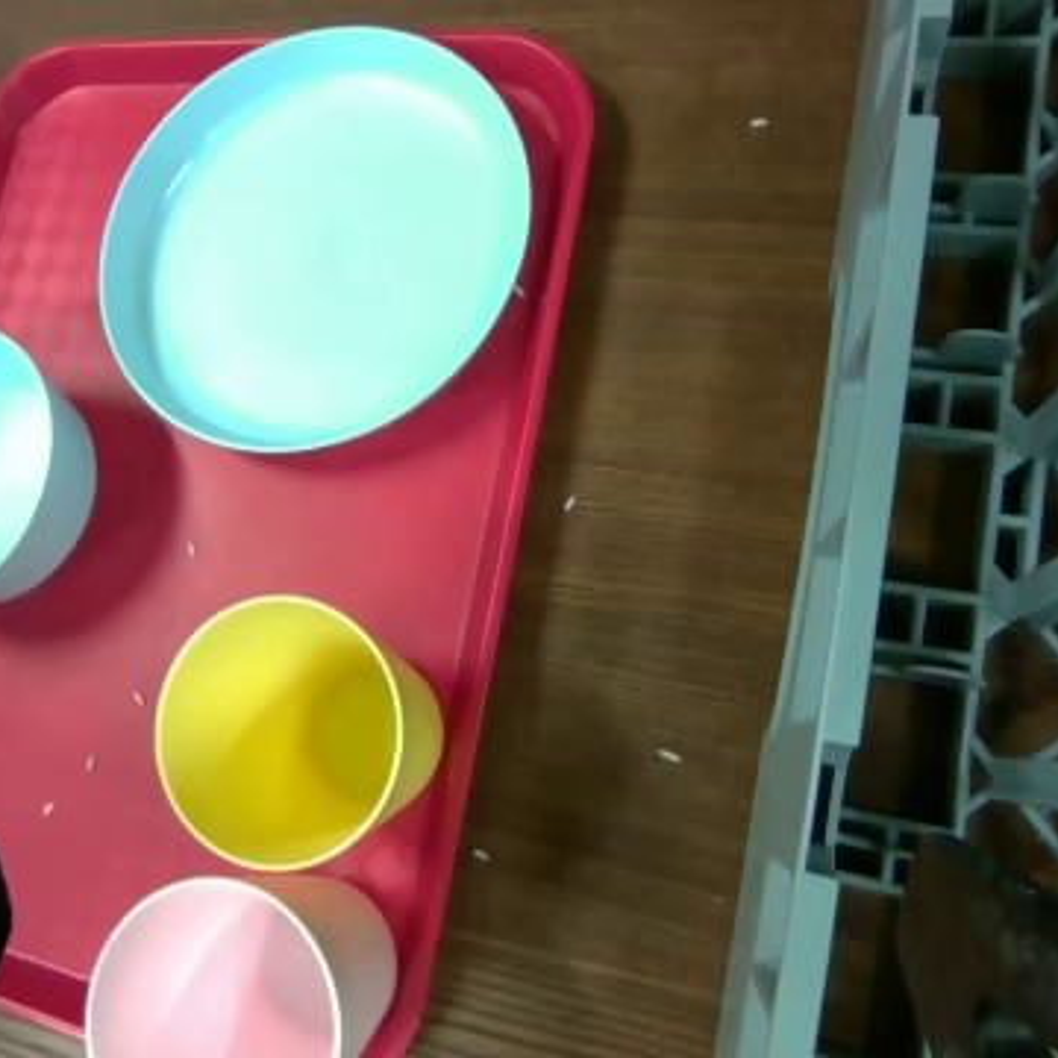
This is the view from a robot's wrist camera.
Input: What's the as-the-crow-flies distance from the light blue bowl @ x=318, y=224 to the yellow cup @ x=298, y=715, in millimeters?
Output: 203 mm
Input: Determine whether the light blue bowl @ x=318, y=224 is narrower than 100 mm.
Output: no
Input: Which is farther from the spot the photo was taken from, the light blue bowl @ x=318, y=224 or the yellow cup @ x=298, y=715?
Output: the light blue bowl
